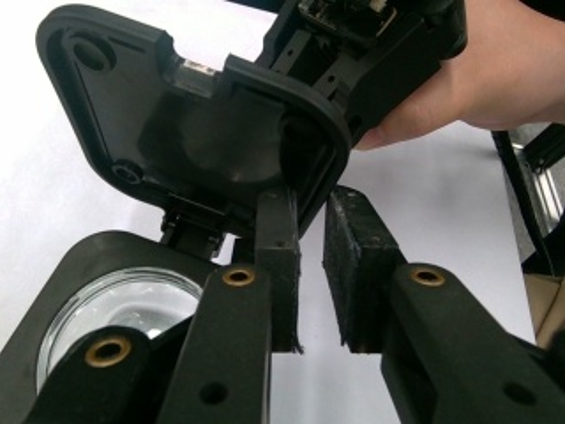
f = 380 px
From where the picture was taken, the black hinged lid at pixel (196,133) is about 3.6 inches away.
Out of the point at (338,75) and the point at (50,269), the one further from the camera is the point at (50,269).
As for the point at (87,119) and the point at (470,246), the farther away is the point at (470,246).
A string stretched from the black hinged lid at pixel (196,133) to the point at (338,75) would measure 2.9 inches.
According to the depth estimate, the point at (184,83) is 3.1 inches from the camera.
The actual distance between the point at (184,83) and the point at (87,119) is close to 1.2 inches.
